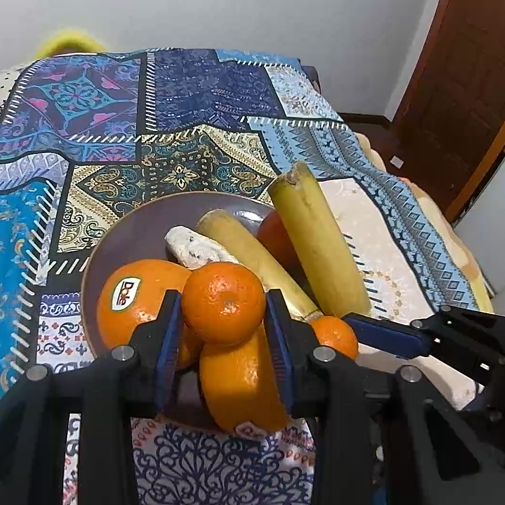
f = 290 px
Operator: To drag the patchwork cloth seen at column 3, row 283 toward the middle of the image, which side of it do you hold, left or right?
Robot: Right.
Operator: Is the part of the brown plate seen at column 135, row 237 lost if only the right half of the frame is kept?
Robot: Yes.
